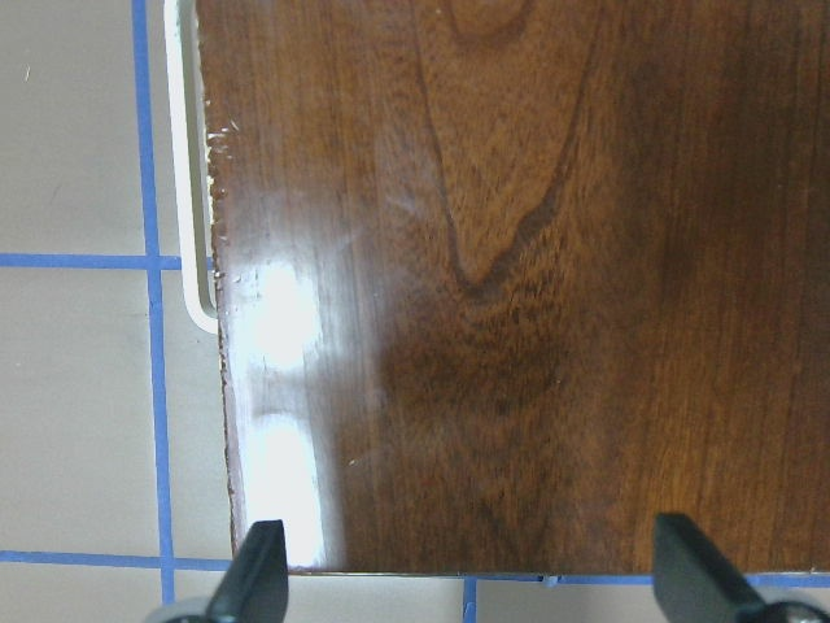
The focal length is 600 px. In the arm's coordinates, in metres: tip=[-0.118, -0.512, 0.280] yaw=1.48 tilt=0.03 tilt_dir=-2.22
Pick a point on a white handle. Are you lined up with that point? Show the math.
White handle: pixel (191, 253)
Going straight down, the gripper lands at: (456, 441)
Offset right in the image ~ -0.123 m
Offset up in the image ~ 0.076 m
Image right, in the arm's axes = (cos(yaw), sin(yaw)) = (cos(1.48), sin(1.48)) = (0.091, 0.996)
Image up, in the arm's axes = (-sin(yaw), cos(yaw)) = (-0.996, 0.091)
Move = offset right * image right + offset up * image up = -0.123 * (0.091, 0.996) + 0.076 * (-0.996, 0.091) = (-0.087, -0.116) m
Goal = tip + move = (-0.118, -0.512) + (-0.087, -0.116) = (-0.205, -0.628) m
Length of the move = sqrt((-0.087)**2 + (-0.116)**2) = 0.145 m
Lined up (within 0.02 m)? 0.145 >= 0.02, so no
